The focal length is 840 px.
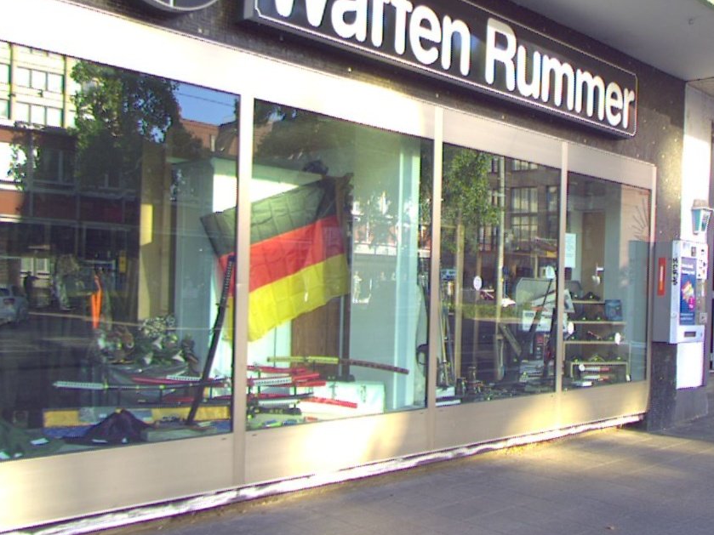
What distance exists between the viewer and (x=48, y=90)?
9831 millimetres

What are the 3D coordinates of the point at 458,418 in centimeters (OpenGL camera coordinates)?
(77, -111, -640)

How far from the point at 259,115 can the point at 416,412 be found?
2.35m

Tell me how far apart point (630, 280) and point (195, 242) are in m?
4.98

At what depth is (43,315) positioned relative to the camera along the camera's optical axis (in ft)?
19.2

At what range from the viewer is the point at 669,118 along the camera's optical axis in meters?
8.89

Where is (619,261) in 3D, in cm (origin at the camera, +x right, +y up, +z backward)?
(283, 6, -906)

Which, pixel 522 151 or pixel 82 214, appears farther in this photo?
pixel 82 214

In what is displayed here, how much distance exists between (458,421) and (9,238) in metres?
5.01

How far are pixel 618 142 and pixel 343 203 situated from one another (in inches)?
119

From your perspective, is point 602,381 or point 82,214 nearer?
point 602,381

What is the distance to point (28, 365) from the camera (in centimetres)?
570

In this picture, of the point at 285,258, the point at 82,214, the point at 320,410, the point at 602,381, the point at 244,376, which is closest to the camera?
the point at 244,376

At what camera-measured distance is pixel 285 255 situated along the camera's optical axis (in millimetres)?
6311

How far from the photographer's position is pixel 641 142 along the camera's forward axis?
27.8 feet

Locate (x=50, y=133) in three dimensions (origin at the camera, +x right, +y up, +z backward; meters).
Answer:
(-3.71, 1.55, -10.36)

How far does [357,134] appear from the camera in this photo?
653 centimetres

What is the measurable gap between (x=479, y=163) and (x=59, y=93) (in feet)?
16.8

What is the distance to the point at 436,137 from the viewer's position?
6167mm

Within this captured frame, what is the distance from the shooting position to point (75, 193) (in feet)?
29.1

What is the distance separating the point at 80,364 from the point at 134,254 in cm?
83

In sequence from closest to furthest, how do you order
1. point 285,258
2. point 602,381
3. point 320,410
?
point 320,410 < point 285,258 < point 602,381
